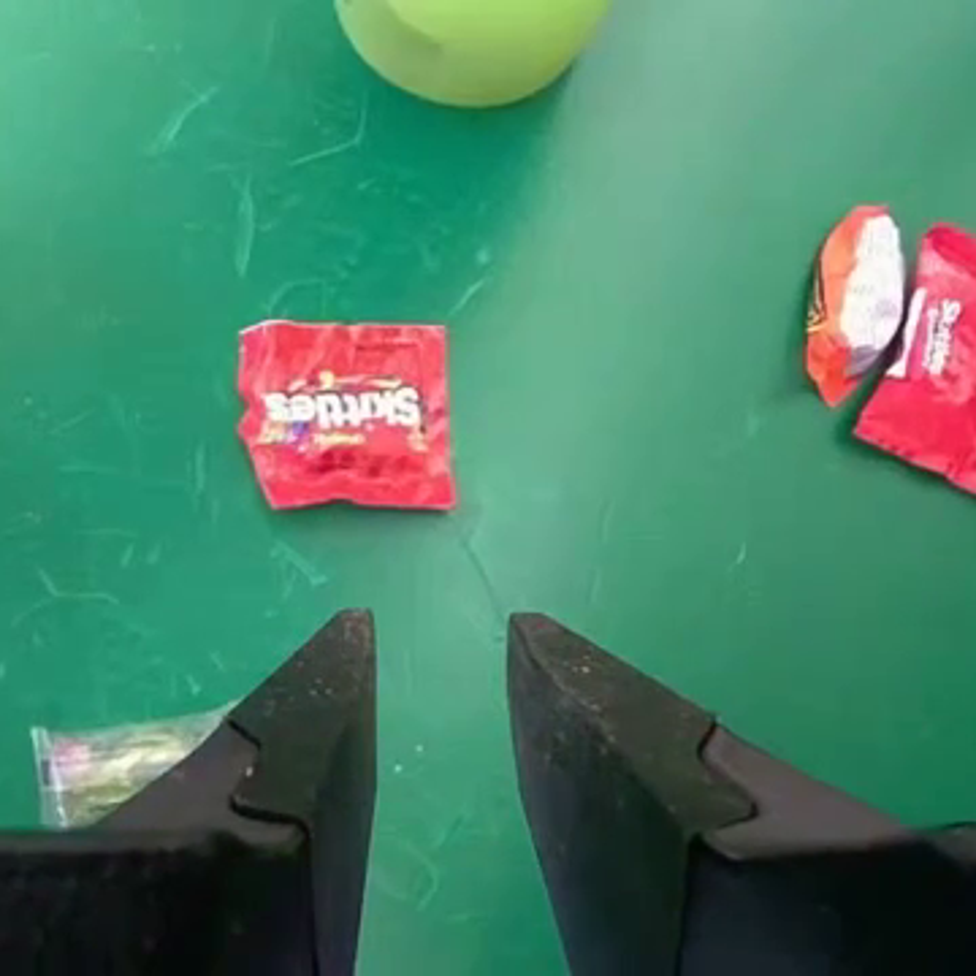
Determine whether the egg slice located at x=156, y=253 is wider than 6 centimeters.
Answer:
I can't spot any egg slice.
